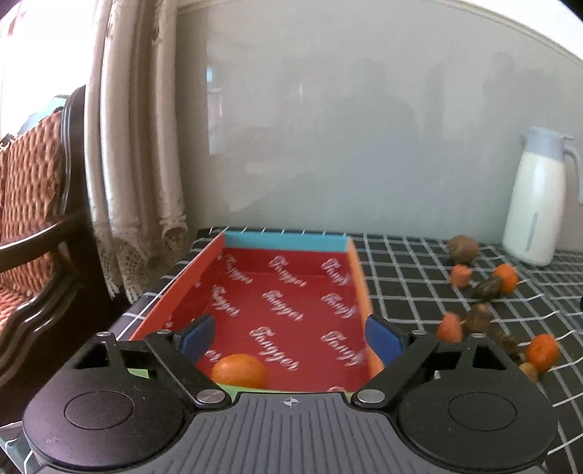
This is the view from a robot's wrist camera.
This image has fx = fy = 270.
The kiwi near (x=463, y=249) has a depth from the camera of 38 centimeters.
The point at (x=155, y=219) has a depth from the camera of 54 centimeters.
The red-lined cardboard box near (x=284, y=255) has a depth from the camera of 35 centimeters.
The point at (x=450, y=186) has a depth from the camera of 48 centimeters.
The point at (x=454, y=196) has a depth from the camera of 48 centimeters.
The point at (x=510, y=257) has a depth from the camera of 41 centimeters.
